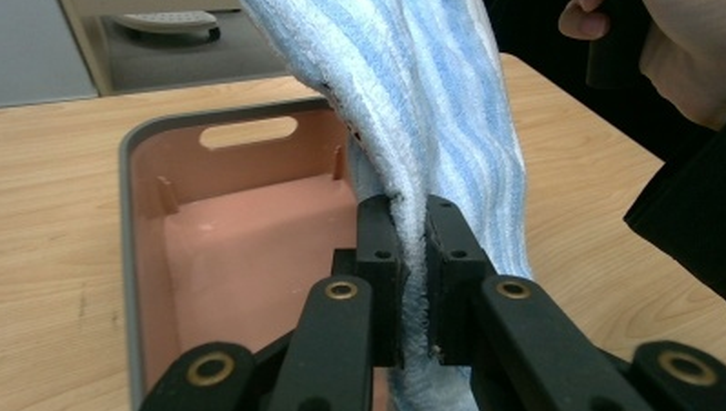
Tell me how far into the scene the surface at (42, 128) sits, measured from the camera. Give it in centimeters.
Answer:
41.1
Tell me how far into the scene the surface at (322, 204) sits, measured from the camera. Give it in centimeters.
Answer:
38.0
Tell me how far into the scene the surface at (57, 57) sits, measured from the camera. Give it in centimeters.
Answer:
117.7
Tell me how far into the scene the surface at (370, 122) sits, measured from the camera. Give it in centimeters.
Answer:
9.5
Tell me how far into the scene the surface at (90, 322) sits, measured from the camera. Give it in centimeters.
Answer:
27.8
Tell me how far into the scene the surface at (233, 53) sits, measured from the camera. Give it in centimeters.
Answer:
171.9
